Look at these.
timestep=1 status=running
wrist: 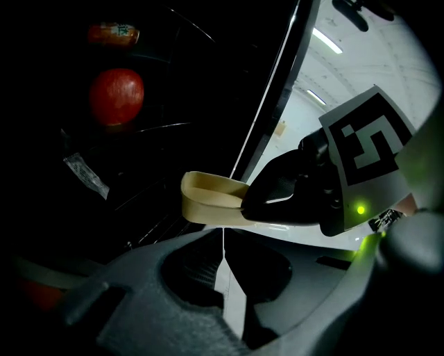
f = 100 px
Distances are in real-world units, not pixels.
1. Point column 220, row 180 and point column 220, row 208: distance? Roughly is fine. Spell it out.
five inches
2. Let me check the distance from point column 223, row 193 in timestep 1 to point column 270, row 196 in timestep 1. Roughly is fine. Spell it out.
six inches
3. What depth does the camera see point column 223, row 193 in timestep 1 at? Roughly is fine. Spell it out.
ten inches
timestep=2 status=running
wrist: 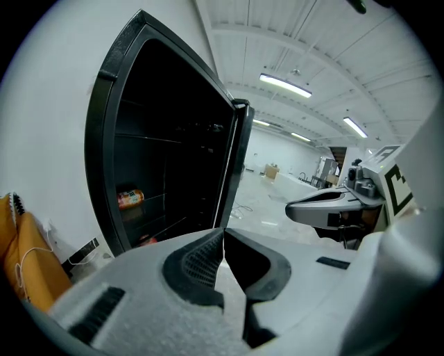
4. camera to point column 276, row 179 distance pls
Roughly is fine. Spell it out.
one hundred thirty-five inches
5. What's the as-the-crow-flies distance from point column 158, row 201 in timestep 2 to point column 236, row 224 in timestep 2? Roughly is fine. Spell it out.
forty-six inches
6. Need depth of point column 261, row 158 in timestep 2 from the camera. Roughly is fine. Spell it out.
two hundred five inches
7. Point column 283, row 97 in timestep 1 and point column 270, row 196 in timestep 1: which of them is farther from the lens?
point column 283, row 97 in timestep 1
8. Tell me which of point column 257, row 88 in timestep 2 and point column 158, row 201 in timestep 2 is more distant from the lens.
point column 257, row 88 in timestep 2
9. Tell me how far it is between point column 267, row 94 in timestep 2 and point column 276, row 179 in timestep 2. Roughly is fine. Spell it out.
one hundred eleven inches
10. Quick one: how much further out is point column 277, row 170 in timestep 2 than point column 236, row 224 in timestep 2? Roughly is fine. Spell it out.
one hundred thirty-three inches
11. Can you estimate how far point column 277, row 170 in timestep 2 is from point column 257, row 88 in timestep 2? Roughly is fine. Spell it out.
one hundred forty-four inches
